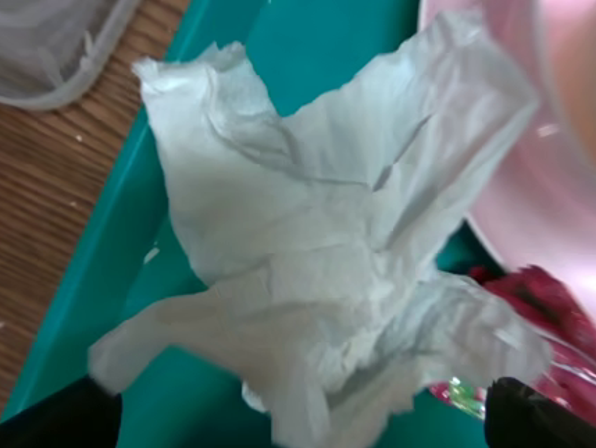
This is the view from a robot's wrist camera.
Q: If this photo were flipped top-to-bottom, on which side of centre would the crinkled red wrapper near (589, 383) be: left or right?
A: Right
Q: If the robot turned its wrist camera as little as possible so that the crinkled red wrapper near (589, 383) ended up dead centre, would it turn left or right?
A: Right
